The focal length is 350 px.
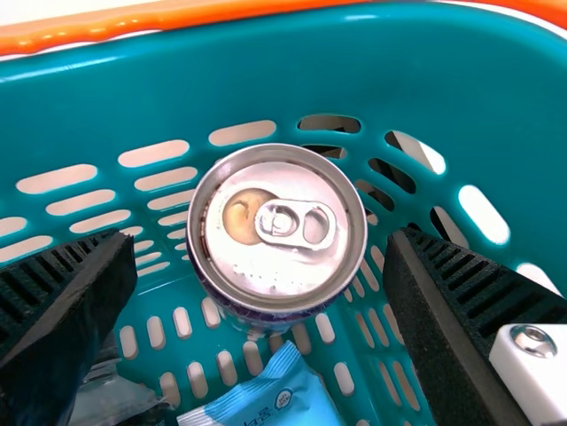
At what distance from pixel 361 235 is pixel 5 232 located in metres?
0.13

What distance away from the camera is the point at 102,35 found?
0.09 m

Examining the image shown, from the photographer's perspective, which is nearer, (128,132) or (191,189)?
(128,132)

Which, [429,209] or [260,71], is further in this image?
[429,209]

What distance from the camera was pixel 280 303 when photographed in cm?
10.1

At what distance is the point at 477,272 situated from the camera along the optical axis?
0.285 feet

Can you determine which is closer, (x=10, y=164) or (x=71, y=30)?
(x=71, y=30)

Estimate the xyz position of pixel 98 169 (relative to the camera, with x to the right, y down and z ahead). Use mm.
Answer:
(-67, -14, 124)

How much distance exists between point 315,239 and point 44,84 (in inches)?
3.34

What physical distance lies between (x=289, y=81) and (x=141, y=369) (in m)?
0.21

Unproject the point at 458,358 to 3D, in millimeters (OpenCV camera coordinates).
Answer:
(35, 30, 68)

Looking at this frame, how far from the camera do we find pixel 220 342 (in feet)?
0.77

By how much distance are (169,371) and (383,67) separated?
0.715 feet

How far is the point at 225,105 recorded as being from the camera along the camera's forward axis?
0.12m

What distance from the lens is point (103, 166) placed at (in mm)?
123

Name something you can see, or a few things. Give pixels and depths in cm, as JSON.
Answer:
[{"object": "light-blue packet", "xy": [275, 395], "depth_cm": 19.6}, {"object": "can", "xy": [276, 226], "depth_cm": 10.7}]

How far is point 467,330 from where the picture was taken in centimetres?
7.3

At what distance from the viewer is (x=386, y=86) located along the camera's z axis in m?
0.12
